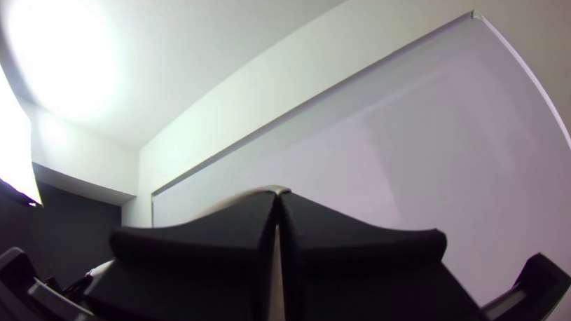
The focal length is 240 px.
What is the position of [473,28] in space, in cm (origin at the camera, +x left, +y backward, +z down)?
(-68.0, -55.6, -43.8)

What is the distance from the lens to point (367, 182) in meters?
0.687

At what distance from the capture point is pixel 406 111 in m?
0.667

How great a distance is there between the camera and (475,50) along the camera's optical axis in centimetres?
55.5

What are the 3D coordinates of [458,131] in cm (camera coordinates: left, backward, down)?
(-50.6, -56.6, -6.8)

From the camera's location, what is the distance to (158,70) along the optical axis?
0.995m

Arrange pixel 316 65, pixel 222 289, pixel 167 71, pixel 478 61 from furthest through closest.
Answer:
pixel 167 71 → pixel 316 65 → pixel 478 61 → pixel 222 289

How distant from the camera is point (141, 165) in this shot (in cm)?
143.5

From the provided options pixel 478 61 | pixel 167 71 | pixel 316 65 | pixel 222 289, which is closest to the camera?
pixel 222 289

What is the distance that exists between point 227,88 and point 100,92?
0.761m

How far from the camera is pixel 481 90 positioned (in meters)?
0.537

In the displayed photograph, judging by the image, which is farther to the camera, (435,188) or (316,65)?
(316,65)

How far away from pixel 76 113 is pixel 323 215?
1722 millimetres

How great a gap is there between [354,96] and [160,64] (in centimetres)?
88.8

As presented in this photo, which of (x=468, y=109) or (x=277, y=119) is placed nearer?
(x=468, y=109)

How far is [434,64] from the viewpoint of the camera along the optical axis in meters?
0.637

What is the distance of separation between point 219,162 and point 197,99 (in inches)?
16.81

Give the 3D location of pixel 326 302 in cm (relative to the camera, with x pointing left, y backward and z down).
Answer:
(-0.7, -3.5, 2.4)

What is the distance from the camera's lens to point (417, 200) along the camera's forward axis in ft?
1.949

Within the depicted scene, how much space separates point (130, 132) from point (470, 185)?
1.757 m

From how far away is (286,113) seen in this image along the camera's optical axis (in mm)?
895

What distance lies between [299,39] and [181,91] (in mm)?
665

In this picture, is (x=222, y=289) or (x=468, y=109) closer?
(x=222, y=289)
